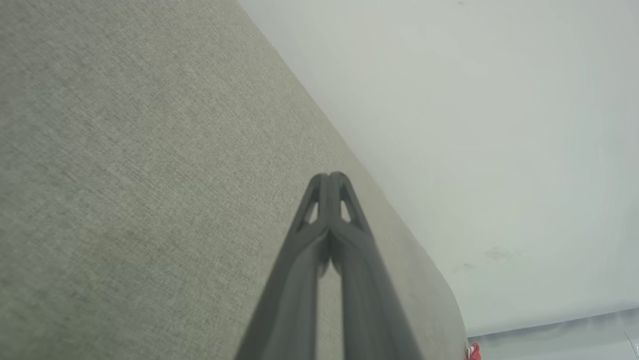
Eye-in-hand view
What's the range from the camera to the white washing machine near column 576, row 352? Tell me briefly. 1.017 metres from the camera.
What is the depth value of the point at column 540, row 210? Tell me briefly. That's 0.762 metres.
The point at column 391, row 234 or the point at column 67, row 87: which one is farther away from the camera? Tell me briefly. The point at column 391, row 234 is further away.
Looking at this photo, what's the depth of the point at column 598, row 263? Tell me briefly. About 0.873 metres.
